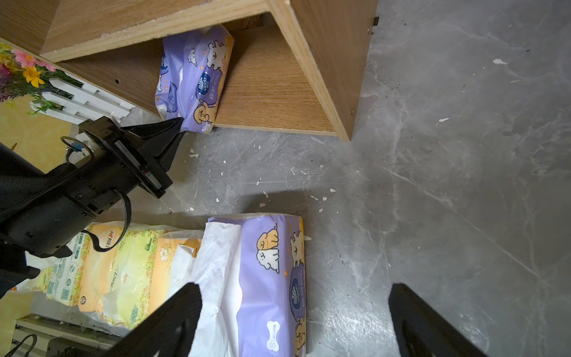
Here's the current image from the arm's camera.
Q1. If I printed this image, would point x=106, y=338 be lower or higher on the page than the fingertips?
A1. lower

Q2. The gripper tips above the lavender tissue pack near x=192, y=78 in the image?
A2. no

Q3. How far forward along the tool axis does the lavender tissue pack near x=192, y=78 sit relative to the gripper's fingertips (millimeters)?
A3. 238

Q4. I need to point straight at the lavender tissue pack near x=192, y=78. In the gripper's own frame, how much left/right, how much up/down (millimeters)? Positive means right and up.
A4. (-138, 81)

